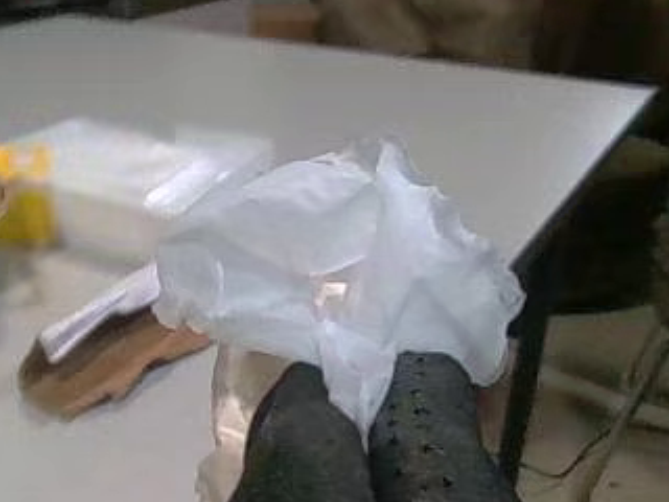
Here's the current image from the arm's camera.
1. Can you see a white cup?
No
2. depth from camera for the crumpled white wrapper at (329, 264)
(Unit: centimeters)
Roughly 9.9 cm
